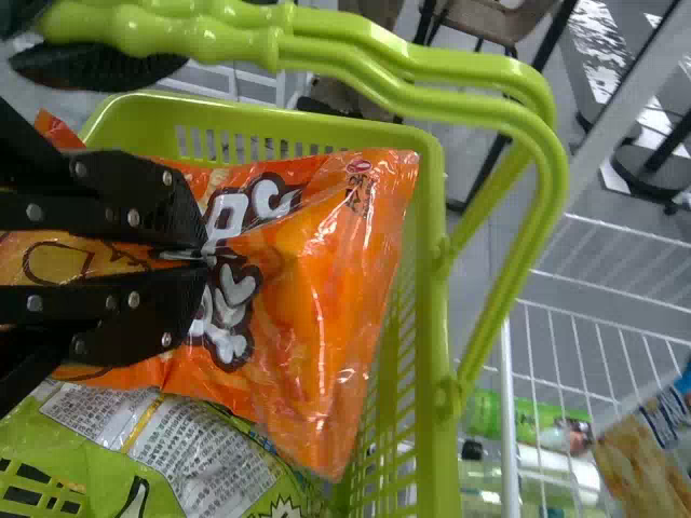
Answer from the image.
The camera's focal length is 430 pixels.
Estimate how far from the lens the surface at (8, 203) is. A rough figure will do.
Approximately 10 centimetres.
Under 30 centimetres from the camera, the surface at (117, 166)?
Yes
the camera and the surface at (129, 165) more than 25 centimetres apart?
No
